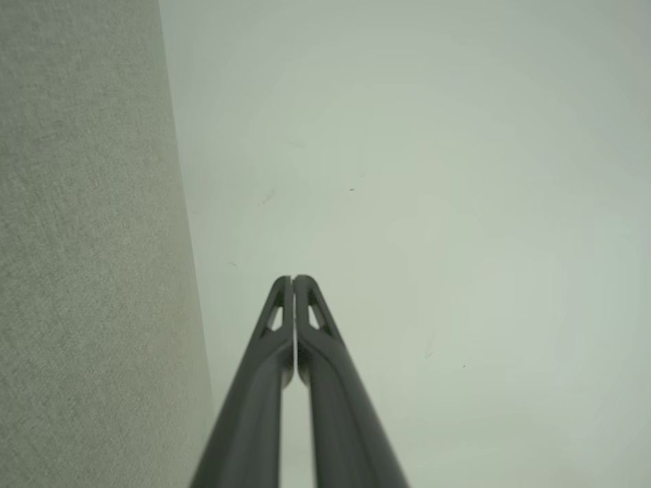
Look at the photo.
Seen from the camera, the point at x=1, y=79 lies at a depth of 12.4 centimeters.
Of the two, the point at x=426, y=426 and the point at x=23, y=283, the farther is the point at x=426, y=426.
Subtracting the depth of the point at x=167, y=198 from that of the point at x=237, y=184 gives 34.5 centimeters.
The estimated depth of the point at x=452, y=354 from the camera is 92.3 centimeters.
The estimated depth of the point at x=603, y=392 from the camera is 103.0 centimeters.
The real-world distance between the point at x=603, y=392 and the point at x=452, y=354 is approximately 51.3 centimeters.
